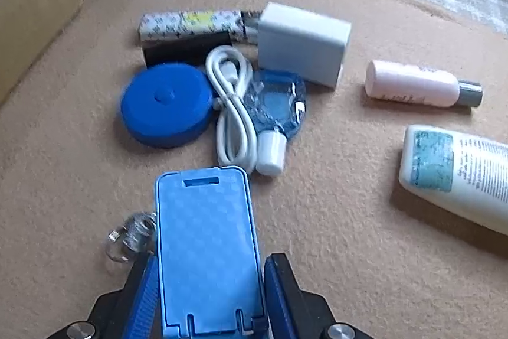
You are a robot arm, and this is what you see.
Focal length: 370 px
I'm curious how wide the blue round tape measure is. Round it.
about 5 centimeters
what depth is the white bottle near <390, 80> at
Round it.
about 17 centimeters
